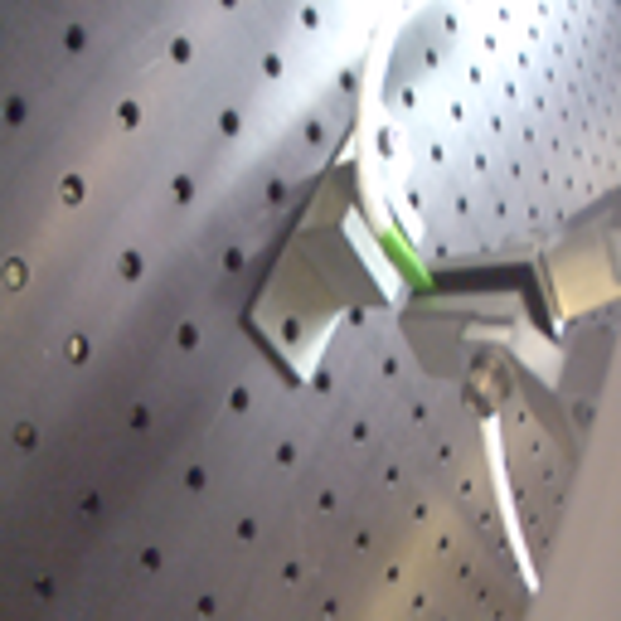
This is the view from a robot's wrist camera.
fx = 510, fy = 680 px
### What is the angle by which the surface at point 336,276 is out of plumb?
3 deg

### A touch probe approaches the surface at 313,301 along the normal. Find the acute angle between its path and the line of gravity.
1 deg

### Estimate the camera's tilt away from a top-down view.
36 deg

